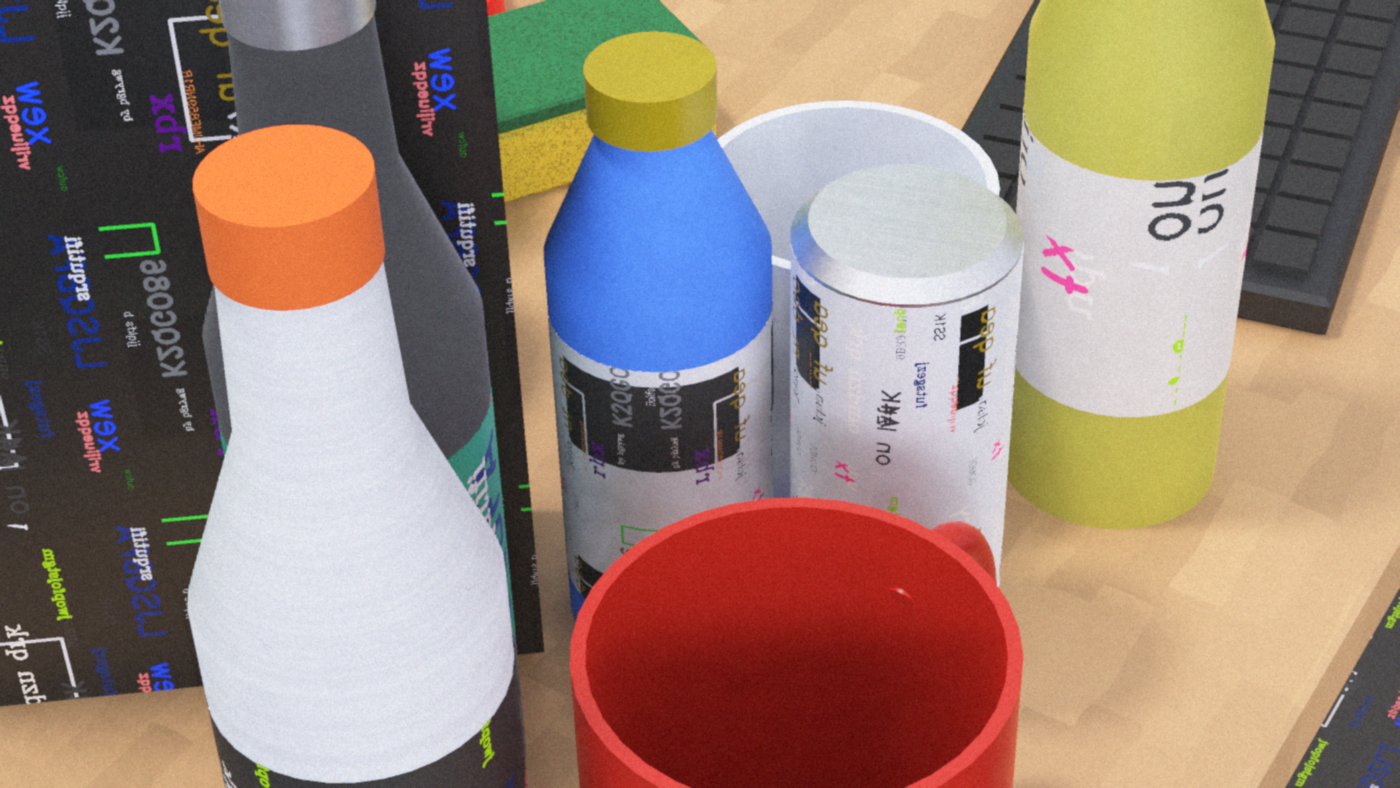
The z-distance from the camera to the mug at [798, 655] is 55.4 cm.
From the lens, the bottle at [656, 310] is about 57.3 cm away.
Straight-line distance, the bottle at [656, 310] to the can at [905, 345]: 5.9 cm.
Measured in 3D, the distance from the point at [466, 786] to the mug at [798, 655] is 10.2 cm.
